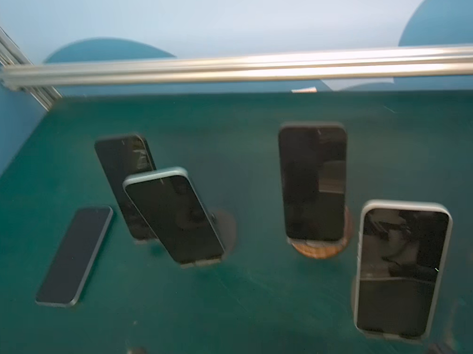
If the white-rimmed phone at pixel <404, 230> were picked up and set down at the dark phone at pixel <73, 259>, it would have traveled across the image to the left.
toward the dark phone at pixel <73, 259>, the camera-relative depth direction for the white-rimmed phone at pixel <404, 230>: farther
